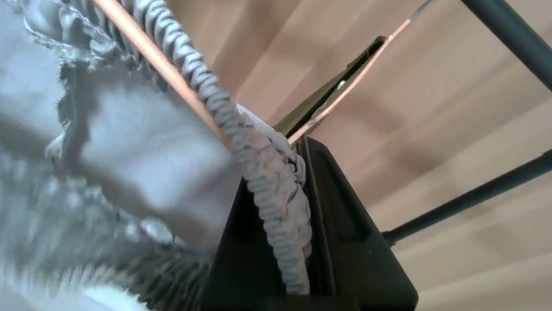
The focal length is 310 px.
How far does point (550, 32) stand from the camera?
49.2cm

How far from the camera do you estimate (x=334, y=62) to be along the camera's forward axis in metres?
0.630

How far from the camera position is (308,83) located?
0.689 m

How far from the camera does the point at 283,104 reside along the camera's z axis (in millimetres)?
757

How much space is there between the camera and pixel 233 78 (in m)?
0.768

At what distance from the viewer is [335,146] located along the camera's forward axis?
756 millimetres

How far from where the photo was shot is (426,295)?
0.999 m
